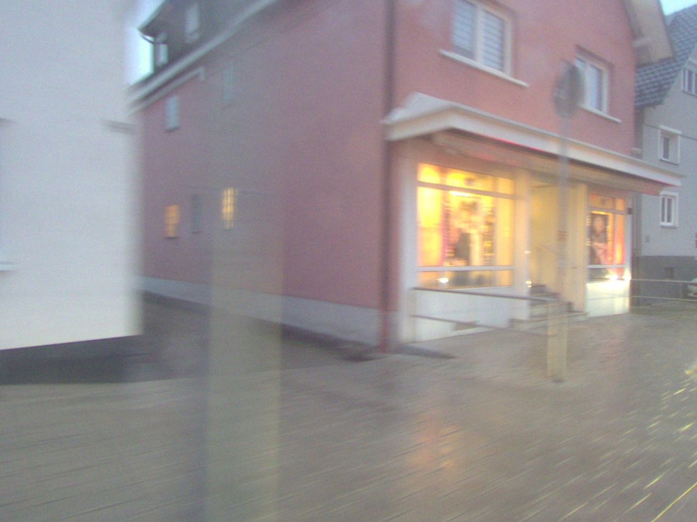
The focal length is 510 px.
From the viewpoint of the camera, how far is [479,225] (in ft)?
31.1

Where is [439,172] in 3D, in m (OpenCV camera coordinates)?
(1.54, -1.44, 8.71)

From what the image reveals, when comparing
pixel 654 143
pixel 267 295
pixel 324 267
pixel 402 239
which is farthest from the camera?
pixel 654 143

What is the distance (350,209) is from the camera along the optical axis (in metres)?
9.20

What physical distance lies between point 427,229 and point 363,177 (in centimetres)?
147

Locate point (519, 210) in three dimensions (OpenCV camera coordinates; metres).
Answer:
(3.34, -0.95, 10.05)

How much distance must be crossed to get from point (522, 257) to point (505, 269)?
0.40 m

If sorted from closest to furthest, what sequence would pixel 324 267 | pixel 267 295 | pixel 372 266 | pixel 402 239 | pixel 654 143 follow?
pixel 402 239 → pixel 372 266 → pixel 324 267 → pixel 267 295 → pixel 654 143

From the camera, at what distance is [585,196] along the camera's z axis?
1156cm

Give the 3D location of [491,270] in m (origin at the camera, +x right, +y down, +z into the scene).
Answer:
(2.69, 0.17, 9.69)

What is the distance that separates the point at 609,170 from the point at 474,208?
3677 mm

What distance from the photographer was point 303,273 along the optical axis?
10.3 metres

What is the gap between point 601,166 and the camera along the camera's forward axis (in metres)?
11.0

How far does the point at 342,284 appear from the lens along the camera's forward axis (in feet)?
30.8

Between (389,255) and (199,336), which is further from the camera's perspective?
(199,336)

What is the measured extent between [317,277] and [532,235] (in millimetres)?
5590

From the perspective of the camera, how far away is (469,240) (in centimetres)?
927

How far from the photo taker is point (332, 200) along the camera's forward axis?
31.4ft

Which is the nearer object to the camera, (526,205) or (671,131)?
(526,205)

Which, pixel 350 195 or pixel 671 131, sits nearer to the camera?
pixel 350 195

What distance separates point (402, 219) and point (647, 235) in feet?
45.6

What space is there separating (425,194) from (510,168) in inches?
98.3

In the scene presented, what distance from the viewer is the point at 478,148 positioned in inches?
319
